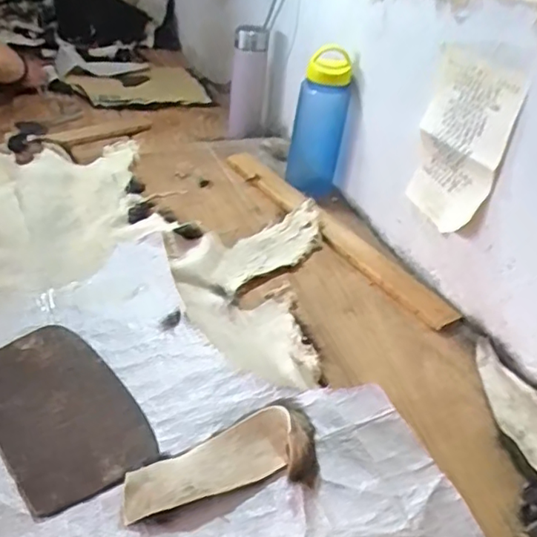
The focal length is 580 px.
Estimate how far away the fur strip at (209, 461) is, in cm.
50.2
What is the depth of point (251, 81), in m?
1.178
